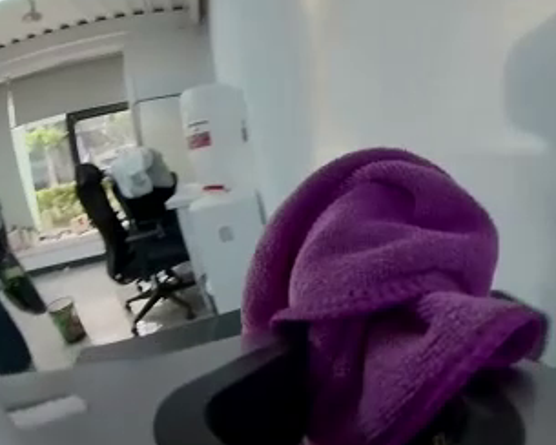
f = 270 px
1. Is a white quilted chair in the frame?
No.
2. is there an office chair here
Yes.
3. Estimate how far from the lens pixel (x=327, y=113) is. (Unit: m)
0.38 m.
